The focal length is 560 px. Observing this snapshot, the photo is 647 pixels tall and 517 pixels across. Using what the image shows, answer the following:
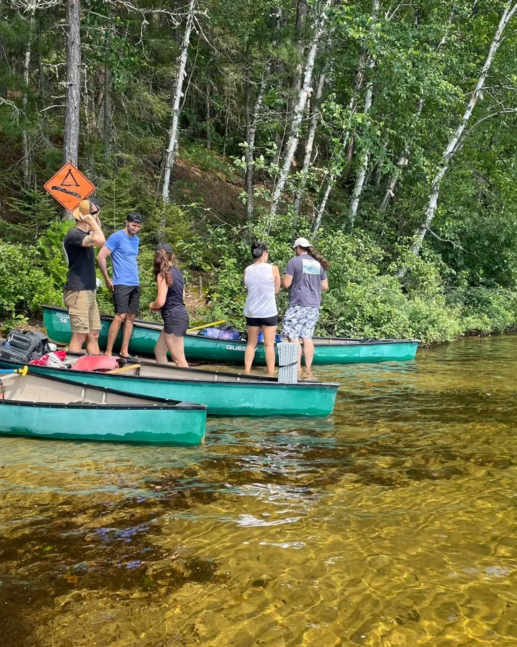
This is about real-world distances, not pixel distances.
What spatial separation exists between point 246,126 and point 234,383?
14.1m

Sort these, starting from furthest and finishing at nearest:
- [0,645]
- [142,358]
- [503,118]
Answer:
[503,118] → [142,358] → [0,645]

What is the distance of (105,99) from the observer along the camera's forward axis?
1722cm

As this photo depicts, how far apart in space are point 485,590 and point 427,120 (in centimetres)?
1669

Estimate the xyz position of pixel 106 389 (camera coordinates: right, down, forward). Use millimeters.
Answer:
(-1600, 696, 5863)

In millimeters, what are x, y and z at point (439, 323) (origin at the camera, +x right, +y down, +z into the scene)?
(4703, -6, 14539)

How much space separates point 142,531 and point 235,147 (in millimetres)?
21941

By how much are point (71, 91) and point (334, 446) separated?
11.5 meters

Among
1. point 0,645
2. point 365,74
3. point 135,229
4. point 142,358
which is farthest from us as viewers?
point 365,74

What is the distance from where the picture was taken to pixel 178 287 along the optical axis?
24.7ft

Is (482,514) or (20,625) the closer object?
(20,625)

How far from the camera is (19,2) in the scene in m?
15.2

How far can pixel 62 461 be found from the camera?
5086mm

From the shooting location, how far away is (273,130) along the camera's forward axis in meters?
19.6

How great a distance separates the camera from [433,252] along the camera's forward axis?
18047 mm

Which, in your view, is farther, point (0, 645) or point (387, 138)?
point (387, 138)

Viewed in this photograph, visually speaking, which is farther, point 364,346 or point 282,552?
point 364,346

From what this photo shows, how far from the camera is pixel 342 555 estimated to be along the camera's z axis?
11.5ft

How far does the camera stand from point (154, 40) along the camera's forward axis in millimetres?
17062

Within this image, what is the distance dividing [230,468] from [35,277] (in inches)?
329

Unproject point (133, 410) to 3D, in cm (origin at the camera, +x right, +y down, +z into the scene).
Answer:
(-121, 85, 542)

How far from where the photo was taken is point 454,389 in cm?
852

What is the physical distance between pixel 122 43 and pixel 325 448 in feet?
46.4
